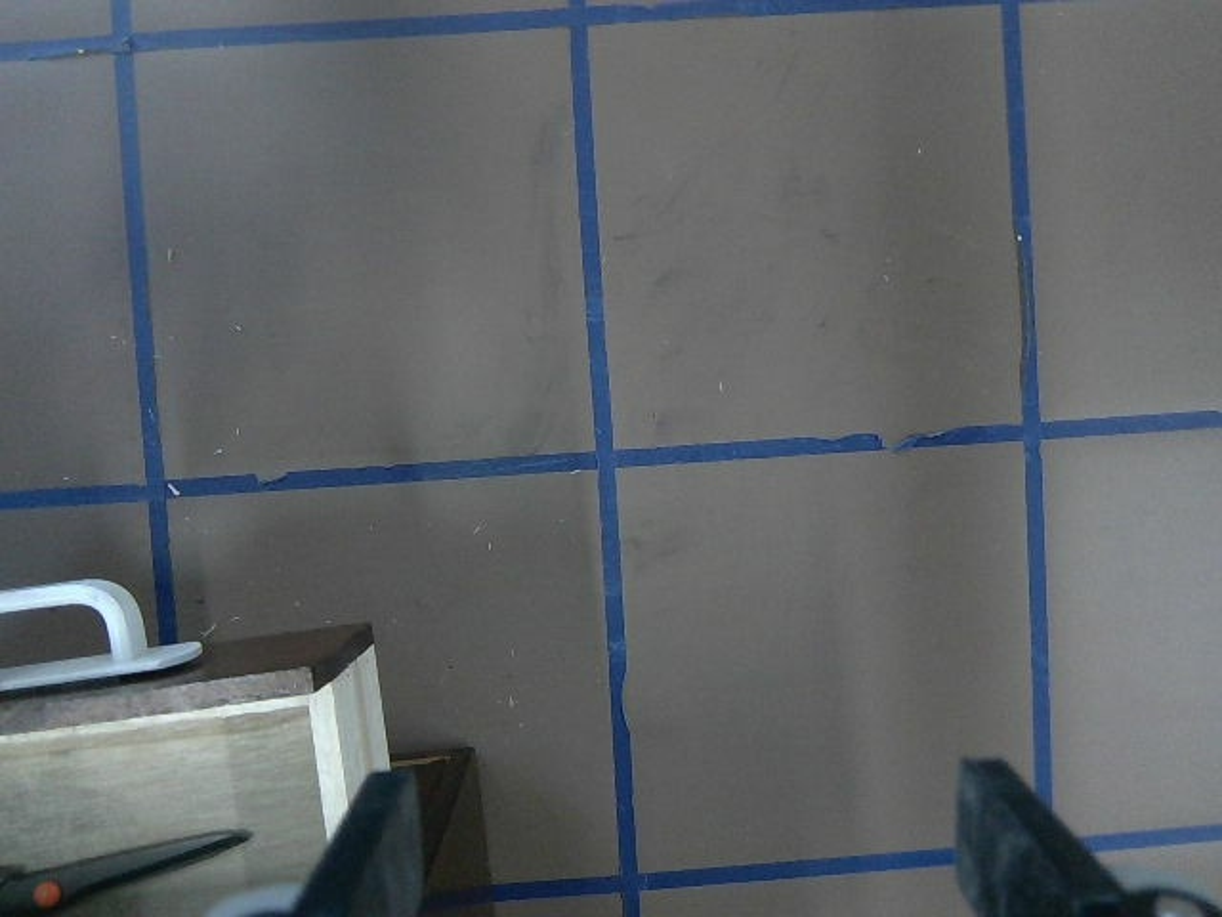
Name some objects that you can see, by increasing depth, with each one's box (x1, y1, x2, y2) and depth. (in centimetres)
1. black scissors: [0, 831, 250, 917], 33.5 cm
2. wooden box: [0, 625, 390, 917], 36.3 cm
3. white plastic handle: [0, 579, 149, 661], 36.7 cm

